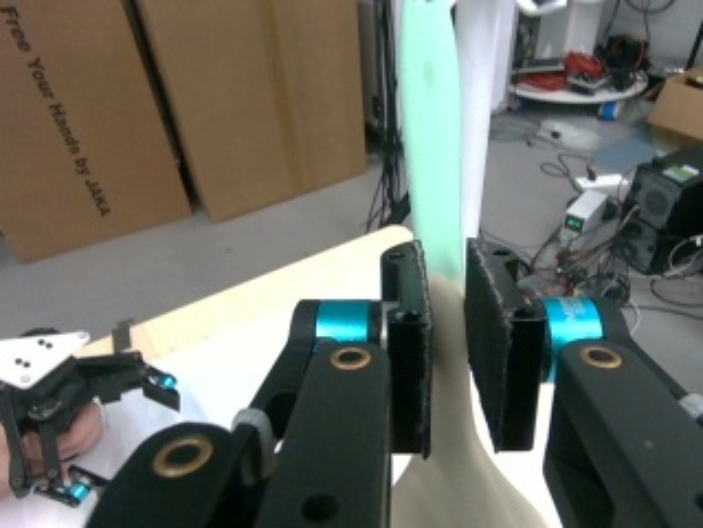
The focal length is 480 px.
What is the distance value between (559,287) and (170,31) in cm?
153.2

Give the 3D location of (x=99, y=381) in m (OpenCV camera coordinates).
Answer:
(-0.232, 0.109, 0.465)

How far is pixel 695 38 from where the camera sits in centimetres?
249.7

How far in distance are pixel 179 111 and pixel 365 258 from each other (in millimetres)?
1303

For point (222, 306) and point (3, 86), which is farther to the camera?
point (3, 86)

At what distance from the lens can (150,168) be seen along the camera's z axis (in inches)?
76.04

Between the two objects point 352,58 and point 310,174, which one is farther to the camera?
point 310,174

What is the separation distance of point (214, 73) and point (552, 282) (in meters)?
1.393

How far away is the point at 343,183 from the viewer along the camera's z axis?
226.5cm

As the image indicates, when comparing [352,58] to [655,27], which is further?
[655,27]

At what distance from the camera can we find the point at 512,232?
1864mm

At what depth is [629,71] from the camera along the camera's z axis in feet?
8.612

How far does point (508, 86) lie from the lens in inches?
103.80

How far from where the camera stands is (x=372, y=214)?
6.045 feet

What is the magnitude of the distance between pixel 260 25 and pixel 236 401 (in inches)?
61.10

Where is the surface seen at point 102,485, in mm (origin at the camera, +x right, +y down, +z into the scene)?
(-197, 176, 397)

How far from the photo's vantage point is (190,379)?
0.568 m

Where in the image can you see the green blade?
(429, 130)
